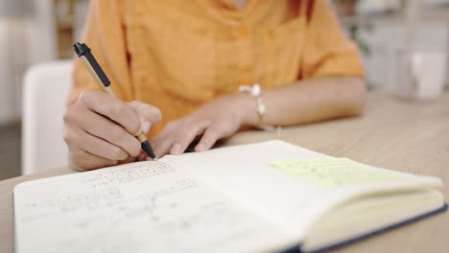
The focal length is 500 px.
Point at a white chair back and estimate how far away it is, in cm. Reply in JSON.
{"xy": [44, 115], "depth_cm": 77.6}
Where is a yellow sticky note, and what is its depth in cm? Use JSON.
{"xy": [334, 172], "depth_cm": 38.8}
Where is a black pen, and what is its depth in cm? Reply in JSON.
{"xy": [105, 85], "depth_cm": 46.0}
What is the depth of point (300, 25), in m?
0.746
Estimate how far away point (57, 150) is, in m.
0.780
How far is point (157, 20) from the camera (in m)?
0.669
